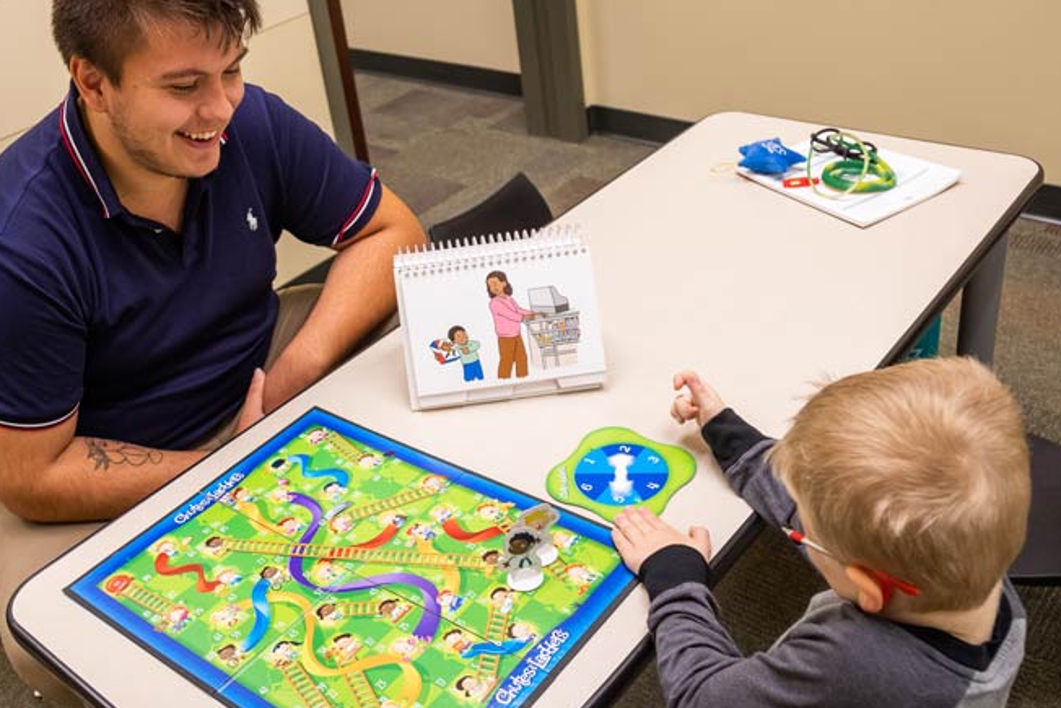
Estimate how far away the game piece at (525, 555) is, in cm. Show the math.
Endpoints: (519, 527), (525, 592)
Physical size ~ 6.7 cm
Size in the image = sqrt((525 - 519)**2 + (592 - 527)**2) = 65 px
Focal length ~ 1030 px
Distance = focal length * physical size / size in the image = 1030 * 6.7 / 65 = 106.2 cm
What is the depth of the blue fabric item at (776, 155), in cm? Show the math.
Endpoints: (739, 159), (806, 159)
Physical size ~ 11.2 cm
Size in the image = 806 - 739 = 67 px
Distance = focal length * physical size / size in the image = 1030 * 11.2 / 67 = 172.2 cm
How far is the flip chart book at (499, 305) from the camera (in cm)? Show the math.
Endpoints: (400, 329), (598, 304)
Physical size ~ 25.3 cm
Size in the image = sqrt((598 - 400)**2 + (329 - 304)**2) = 200 px
Distance = focal length * physical size / size in the image = 1030 * 25.3 / 200 = 130.3 cm
